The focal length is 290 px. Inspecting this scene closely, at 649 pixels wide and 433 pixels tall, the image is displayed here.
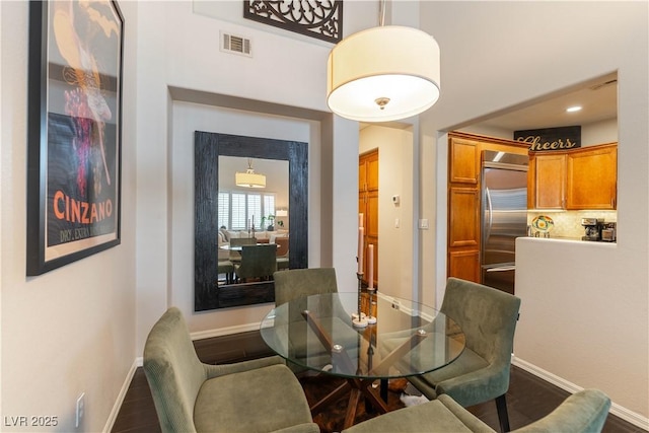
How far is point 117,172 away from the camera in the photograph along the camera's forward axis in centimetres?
178

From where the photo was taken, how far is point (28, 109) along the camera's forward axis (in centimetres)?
93

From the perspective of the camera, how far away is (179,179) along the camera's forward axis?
9.53 ft

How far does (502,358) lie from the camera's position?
5.02ft

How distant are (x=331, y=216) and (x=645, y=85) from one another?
2.48 m

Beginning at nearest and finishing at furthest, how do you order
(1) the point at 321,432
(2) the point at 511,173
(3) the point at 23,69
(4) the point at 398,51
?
(3) the point at 23,69, (4) the point at 398,51, (1) the point at 321,432, (2) the point at 511,173

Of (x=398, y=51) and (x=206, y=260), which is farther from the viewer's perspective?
(x=206, y=260)

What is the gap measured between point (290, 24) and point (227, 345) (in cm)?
327

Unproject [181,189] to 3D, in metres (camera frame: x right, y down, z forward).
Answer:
(-1.43, -0.27, 2.91)

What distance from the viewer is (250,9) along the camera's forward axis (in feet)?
9.26

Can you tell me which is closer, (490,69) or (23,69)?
(23,69)

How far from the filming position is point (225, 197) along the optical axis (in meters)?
3.06

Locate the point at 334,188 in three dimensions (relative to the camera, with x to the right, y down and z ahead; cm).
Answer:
(10, -31, 318)

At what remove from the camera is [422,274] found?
11.7 ft

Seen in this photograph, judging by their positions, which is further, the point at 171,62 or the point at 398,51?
the point at 171,62

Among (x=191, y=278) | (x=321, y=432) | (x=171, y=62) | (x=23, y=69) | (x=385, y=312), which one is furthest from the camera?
(x=191, y=278)

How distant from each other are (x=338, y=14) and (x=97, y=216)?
3.13m

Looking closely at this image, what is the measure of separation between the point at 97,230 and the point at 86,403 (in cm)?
82

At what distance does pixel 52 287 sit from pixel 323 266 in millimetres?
2530

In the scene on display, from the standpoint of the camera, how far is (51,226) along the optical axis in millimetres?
1014

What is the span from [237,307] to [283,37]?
2864mm

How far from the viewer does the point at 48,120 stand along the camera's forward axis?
3.28 feet

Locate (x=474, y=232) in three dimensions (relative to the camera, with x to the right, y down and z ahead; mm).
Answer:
(1861, 202, 3641)
